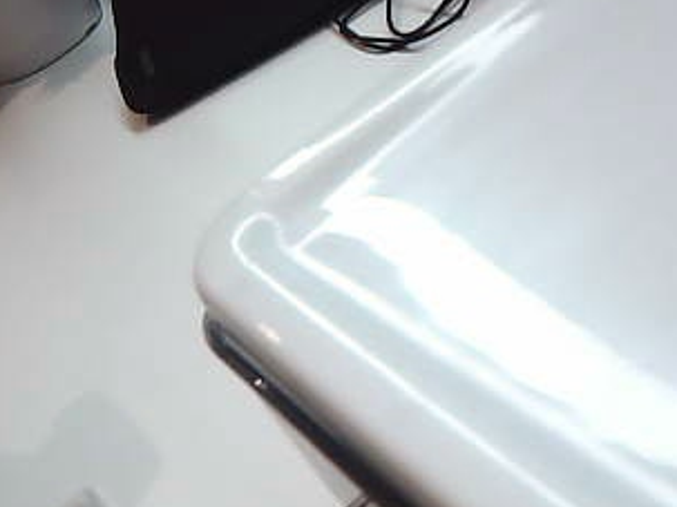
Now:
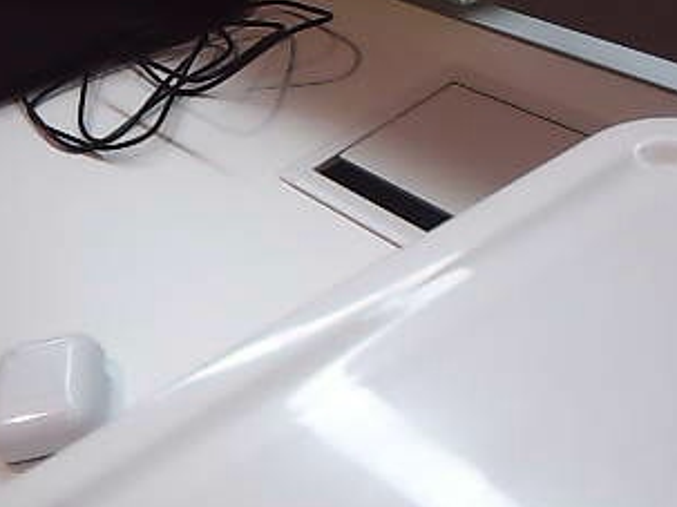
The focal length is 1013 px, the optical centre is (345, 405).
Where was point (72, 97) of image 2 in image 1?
[380, 8]
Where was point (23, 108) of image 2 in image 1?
[337, 28]
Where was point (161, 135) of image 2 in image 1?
[465, 17]
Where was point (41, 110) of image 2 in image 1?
[353, 25]
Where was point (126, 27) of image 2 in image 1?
out of view
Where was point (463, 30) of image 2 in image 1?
out of view
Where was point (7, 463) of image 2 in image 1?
hidden
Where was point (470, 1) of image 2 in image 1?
out of view
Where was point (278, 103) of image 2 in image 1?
out of view
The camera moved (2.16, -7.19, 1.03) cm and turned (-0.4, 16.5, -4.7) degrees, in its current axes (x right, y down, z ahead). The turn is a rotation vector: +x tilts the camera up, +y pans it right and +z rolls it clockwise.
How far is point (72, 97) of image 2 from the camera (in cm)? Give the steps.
In image 1: (380, 8)
Lens distortion: small
Corrected for the turn = (380, 8) rotated by (0.4, -16.5, 4.7) degrees = (117, -19)
Parallax in y = -19 - 97 = -116 px
Pixels from centre = -19 - 405 = -424 px
Depth = (focal length * move down - pixels from centre * move ahead) / parallax = (1013 * (-7.19) - (-424) * 1.03) / (-116) = (-7283.47 - (-436.72)) / (-116) = -6846.75 / (-116) = 59.0 cm
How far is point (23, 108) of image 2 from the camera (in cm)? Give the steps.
In image 1: (337, 28)
Lens distortion: small
Corrected for the turn = (337, 28) rotated by (0.4, -16.5, 4.7) degrees = (70, -7)
Parallax in y = -7 - 108 = -115 px
Pixels from centre = -7 - 405 = -412 px
Depth = (focal length * move down - pixels from centre * move ahead) / parallax = (1013 * (-7.19) - (-412) * 1.03) / (-115) = (-7283.47 - (-424.36)) / (-115) = -6859.11 / (-115) = 59.6 cm
